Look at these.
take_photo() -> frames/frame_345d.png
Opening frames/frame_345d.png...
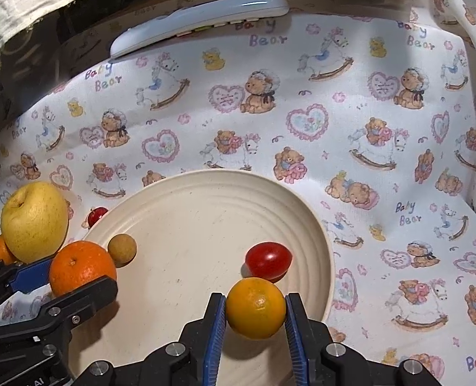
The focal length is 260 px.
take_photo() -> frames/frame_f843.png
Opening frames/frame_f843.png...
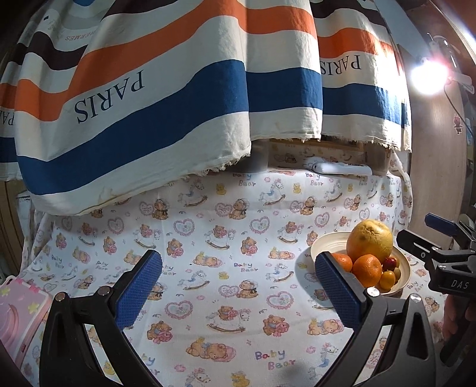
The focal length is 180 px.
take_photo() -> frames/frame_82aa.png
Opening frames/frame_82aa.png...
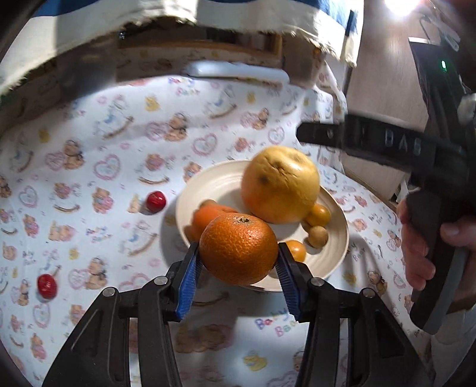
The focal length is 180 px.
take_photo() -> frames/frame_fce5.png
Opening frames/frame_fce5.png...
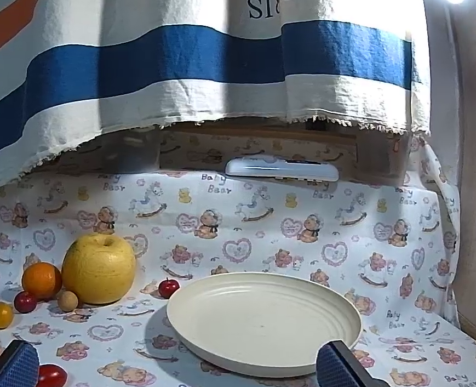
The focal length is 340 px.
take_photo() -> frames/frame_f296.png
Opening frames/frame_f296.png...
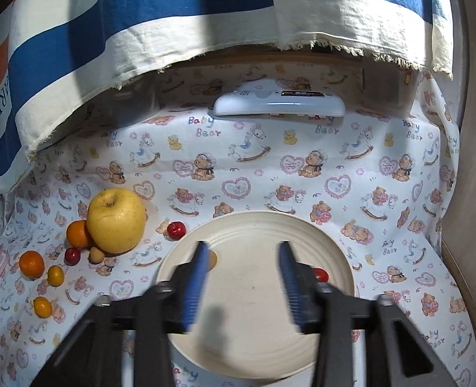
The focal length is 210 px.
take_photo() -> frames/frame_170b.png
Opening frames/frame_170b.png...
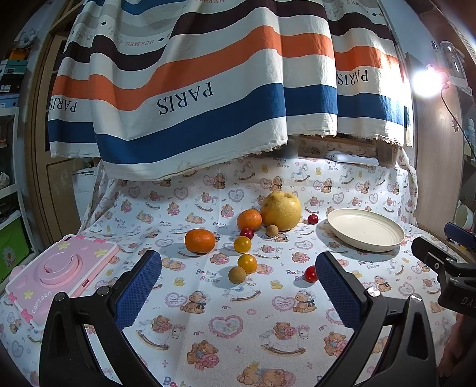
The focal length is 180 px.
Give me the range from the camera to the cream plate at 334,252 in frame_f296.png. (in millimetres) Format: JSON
{"value_mm": 208}
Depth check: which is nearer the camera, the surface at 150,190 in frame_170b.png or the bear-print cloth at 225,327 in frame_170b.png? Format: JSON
{"value": "bear-print cloth at 225,327 in frame_170b.png"}
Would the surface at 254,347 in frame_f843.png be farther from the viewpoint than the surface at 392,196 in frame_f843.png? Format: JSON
{"value": false}
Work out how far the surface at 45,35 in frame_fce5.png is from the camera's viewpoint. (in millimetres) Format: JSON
{"value_mm": 283}
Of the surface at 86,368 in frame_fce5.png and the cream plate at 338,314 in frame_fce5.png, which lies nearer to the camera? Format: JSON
{"value": "surface at 86,368 in frame_fce5.png"}
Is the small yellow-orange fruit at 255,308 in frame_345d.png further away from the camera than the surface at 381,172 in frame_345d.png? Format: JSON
{"value": false}
